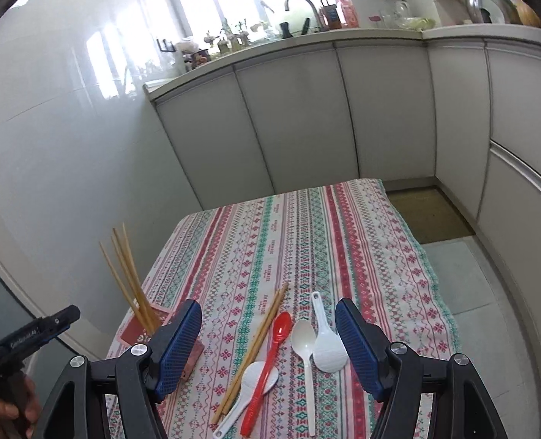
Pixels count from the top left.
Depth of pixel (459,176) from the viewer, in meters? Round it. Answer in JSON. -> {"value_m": 0.71}
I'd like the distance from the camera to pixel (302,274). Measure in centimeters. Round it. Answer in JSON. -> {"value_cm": 40}
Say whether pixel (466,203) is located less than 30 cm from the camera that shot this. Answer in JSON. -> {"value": false}
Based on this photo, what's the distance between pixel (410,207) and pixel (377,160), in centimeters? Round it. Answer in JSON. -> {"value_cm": 26}
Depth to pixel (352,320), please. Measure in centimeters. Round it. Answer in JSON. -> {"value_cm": 9}
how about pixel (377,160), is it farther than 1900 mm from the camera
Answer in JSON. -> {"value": false}
